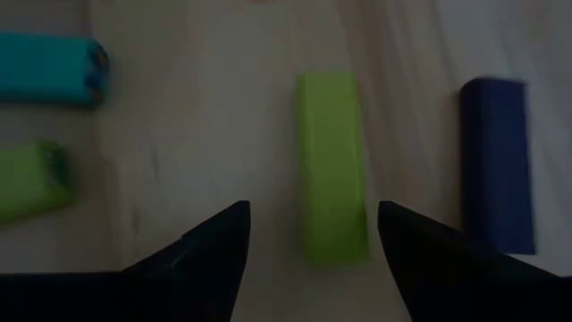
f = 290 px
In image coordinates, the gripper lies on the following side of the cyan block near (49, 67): right.
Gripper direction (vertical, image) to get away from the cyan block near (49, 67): down.
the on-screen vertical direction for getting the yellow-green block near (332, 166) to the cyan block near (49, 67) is up
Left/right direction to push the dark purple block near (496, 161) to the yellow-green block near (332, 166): left.
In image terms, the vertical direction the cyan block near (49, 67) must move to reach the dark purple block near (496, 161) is down.
